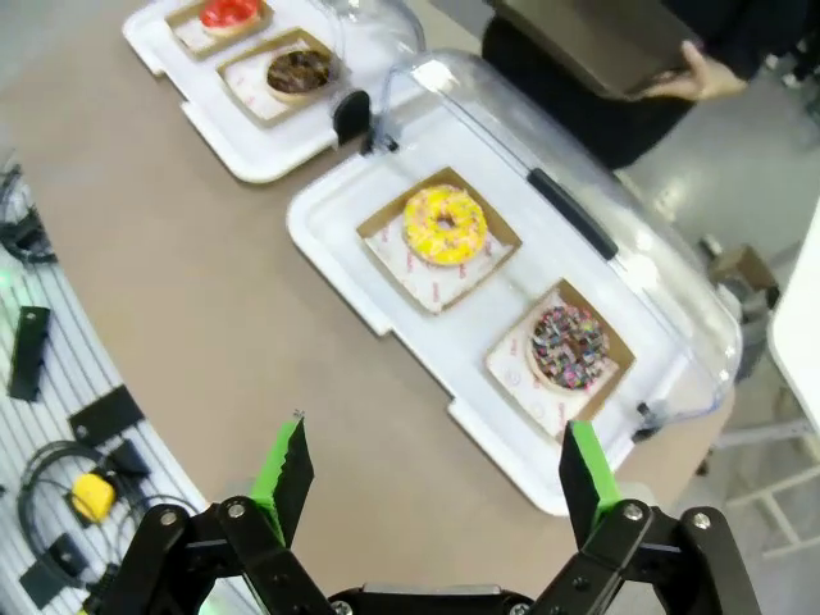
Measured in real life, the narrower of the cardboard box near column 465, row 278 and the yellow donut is the yellow donut.
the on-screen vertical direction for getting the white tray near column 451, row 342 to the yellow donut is up
